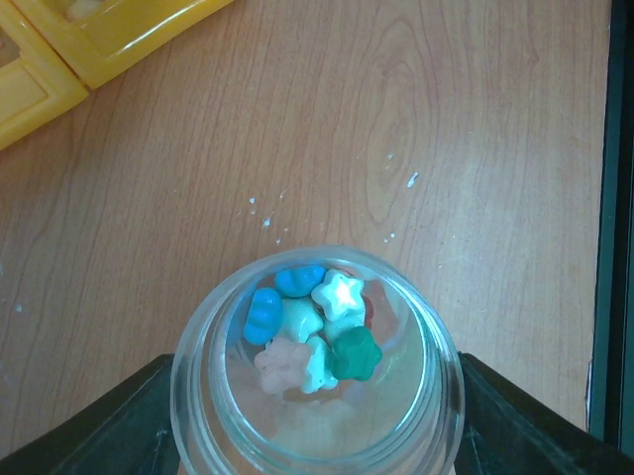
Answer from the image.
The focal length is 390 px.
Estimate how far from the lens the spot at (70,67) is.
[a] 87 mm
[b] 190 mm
[b]
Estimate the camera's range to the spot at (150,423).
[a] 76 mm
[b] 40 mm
[a]
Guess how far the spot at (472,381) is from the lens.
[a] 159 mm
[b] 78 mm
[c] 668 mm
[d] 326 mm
[b]
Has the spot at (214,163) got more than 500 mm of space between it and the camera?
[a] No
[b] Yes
[a]
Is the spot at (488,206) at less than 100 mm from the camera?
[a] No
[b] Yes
[a]
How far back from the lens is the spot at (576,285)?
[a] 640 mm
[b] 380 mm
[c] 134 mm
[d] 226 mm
[d]
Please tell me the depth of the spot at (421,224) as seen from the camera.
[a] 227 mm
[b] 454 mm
[a]
